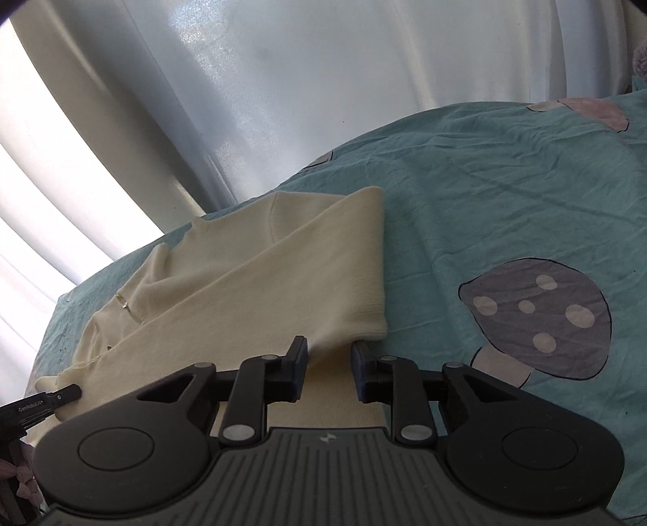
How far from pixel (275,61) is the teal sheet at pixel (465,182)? about 28.9 centimeters
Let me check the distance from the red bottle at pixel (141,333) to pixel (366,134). I don't see any red bottle in this image.
